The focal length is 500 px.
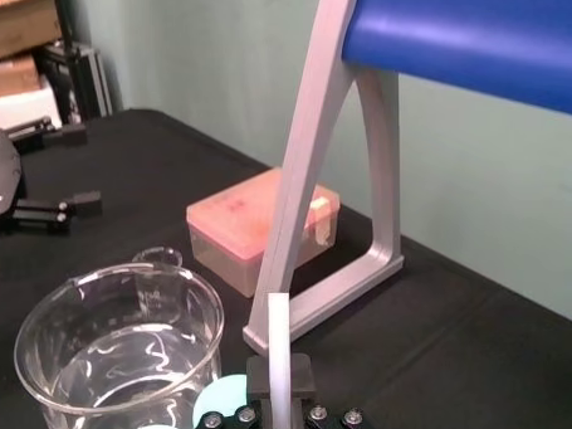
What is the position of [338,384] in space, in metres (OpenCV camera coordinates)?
(0.035, 0.116, 0.347)

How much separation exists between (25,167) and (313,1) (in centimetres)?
52.6

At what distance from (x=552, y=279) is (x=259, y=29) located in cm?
65.8

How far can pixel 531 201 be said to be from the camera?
0.68m

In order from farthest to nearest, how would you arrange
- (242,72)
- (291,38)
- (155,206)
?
(242,72) > (291,38) > (155,206)

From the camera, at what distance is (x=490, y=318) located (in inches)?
15.79

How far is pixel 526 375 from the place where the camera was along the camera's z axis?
35.6cm

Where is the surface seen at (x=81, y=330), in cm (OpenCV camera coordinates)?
(-11.1, 6.3, 26.2)

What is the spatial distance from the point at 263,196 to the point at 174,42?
2.987 ft

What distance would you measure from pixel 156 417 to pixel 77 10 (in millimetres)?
1762

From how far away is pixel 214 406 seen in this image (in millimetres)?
187

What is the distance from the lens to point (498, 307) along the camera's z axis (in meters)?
0.41

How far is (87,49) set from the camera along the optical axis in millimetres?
1497

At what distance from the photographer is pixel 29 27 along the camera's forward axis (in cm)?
154.5

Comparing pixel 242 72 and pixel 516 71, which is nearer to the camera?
pixel 516 71

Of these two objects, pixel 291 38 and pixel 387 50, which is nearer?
pixel 387 50

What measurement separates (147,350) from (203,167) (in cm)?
37.2

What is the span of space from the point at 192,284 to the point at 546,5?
0.685 ft

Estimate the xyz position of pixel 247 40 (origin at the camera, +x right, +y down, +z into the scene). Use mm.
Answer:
(-80, -355, 994)

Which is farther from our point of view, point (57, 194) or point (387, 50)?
point (57, 194)

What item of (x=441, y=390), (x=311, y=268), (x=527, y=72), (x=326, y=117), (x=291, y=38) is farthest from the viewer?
(x=291, y=38)

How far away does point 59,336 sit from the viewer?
248 millimetres

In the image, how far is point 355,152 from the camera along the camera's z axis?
0.88 m
